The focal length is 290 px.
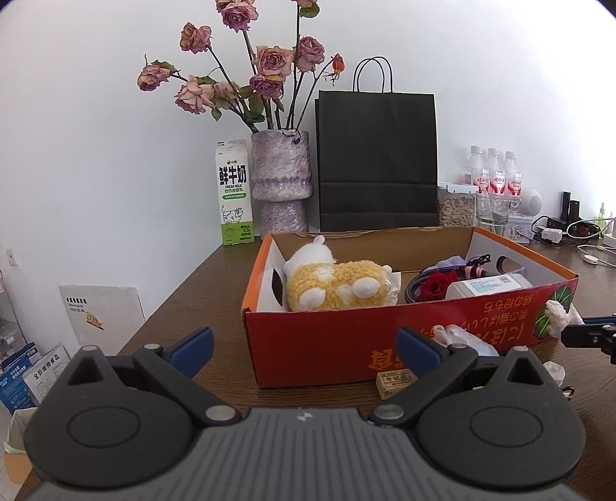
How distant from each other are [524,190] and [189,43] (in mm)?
883

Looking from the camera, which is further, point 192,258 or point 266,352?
point 192,258

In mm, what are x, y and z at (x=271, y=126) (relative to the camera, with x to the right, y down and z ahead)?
(-67, -261, 527)

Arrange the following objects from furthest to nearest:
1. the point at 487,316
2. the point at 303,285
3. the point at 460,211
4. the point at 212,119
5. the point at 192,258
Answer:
the point at 192,258, the point at 212,119, the point at 460,211, the point at 303,285, the point at 487,316

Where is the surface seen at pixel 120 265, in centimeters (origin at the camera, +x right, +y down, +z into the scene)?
(-57.6, 2.3, 76.2)

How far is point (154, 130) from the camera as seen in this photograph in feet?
2.088

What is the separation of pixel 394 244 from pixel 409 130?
0.284 m

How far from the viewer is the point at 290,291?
10.96 inches

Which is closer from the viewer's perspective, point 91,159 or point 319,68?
point 319,68

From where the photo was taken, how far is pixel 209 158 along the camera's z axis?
2.172ft

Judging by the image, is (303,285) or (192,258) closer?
(303,285)

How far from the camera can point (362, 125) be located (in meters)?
0.538

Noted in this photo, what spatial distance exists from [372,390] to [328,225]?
424 millimetres

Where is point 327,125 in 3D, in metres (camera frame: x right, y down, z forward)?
(0.044, -0.267, 0.538)

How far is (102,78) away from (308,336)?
93.8 centimetres

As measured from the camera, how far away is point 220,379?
0.219 metres

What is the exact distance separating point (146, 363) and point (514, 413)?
10.5 cm

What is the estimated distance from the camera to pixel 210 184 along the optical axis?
2.238ft

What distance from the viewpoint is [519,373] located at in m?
0.073

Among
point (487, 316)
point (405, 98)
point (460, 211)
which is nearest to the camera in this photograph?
point (487, 316)

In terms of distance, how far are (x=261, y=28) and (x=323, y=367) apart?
0.752 meters

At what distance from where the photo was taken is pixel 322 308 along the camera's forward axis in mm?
266

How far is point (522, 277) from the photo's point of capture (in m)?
0.212
